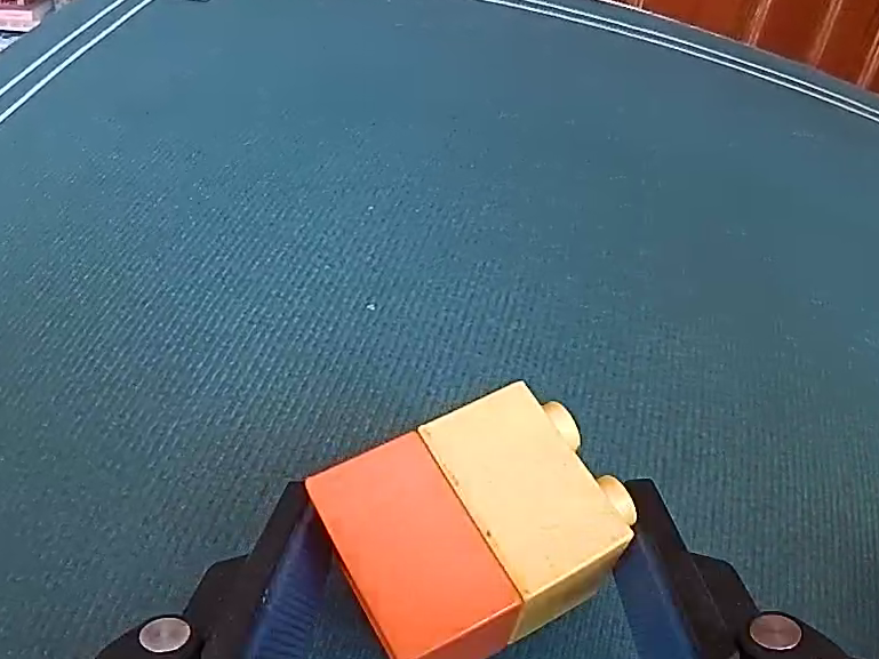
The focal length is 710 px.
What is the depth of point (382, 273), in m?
0.188
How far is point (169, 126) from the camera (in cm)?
21.9
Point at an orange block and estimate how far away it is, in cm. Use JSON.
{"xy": [442, 607], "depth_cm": 8.9}
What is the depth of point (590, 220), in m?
0.218
